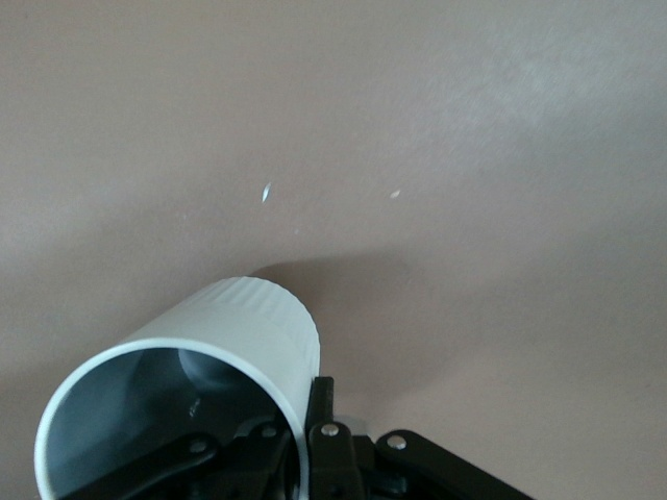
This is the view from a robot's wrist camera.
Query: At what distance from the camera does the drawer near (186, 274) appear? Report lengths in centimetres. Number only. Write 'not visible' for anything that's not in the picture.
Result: not visible
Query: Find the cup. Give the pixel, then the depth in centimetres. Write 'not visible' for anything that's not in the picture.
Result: (182, 402), 19.1 centimetres
